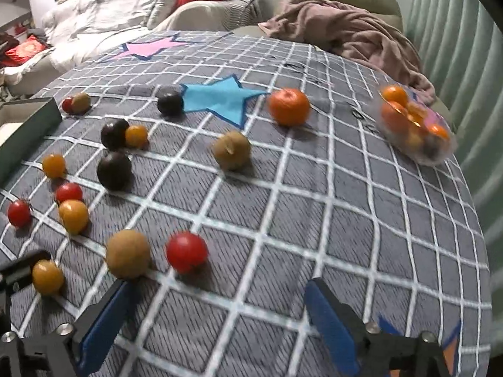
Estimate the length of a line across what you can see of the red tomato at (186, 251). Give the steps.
Physical size ≈ 2.1 cm
Endpoints: (170, 265), (202, 238)
Apparent size = √((202 − 170)² + (265 − 238)²) = 42 px
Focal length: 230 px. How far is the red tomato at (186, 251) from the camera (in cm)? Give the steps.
Depth = focal length × physical size ÷ apparent size = 230 × 2.1 ÷ 42 = 11.5 cm
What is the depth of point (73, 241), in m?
0.131
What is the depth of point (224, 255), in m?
0.127
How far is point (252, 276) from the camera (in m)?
0.120
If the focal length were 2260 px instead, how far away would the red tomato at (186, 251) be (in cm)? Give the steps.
Depth = focal length × physical size ÷ apparent size = 2260 × 2.1 ÷ 42 = 113.0 cm
